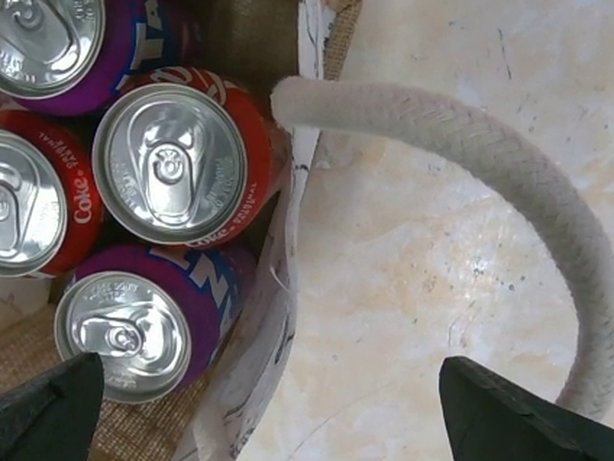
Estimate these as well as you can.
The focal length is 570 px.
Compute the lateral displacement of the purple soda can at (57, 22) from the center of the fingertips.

left: 7.0 cm

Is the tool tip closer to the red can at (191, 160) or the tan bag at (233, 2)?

the red can

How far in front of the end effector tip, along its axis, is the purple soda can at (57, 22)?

approximately 10.2 cm

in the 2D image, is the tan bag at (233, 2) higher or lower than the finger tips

higher

